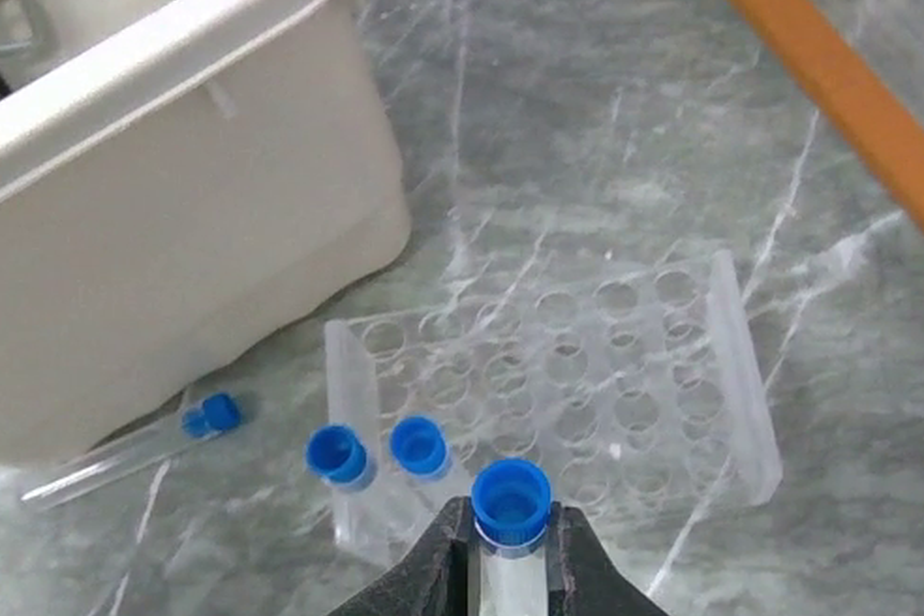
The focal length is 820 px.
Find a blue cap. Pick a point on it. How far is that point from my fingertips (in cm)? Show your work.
Where the fingertips would meet: pixel (518, 529), depth ≈ 14.9 cm
Blue cap: pixel (509, 496), depth ≈ 13.8 cm
Ahead = object depth - fingertip depth = 13.8 - 14.9 = -1.1 cm
Right of the fingertips ≈ -0.1 cm
Down from the fingertips ≈ -0.7 cm
Straight-line distance = √(ahead² + right² + down²) = √((-1.1)² + (-0.1)² + (-0.7)²) = 1.3 cm
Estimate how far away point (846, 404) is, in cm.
27.1
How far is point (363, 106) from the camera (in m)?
0.222
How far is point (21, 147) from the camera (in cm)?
16.4
